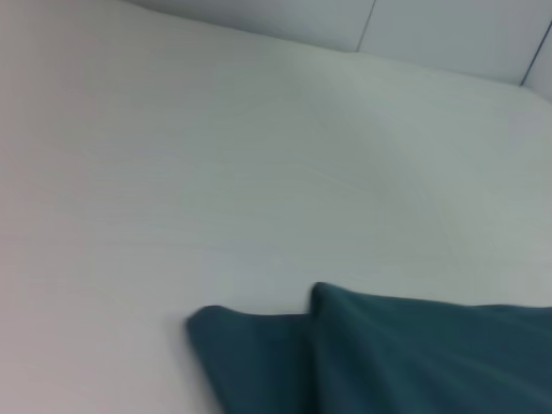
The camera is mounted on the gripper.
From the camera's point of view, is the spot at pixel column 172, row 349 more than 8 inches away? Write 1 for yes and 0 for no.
1

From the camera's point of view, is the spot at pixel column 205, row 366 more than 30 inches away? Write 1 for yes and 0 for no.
0

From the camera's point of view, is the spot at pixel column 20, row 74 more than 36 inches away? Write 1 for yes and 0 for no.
0

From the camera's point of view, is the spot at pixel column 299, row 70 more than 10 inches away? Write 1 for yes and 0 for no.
1

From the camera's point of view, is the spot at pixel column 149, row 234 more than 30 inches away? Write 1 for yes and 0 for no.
0

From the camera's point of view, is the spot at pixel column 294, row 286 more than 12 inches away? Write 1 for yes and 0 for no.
1

